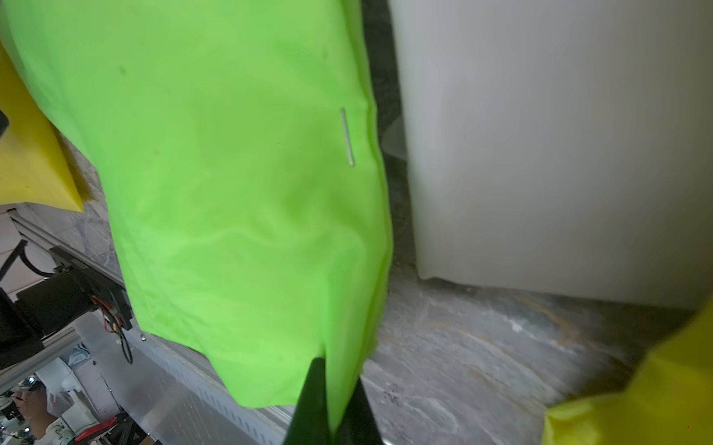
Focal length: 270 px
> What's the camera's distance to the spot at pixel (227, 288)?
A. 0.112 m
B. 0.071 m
A. 0.112 m
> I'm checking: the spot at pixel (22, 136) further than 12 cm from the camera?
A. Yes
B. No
A. Yes
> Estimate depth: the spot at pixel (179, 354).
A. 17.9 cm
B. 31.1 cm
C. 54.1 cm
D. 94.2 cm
B. 31.1 cm
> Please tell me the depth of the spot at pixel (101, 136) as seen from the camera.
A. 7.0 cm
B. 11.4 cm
B. 11.4 cm
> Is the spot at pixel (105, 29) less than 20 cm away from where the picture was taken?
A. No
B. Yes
B. Yes
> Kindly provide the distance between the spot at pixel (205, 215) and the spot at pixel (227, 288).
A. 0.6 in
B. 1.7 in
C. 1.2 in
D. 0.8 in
C. 1.2 in
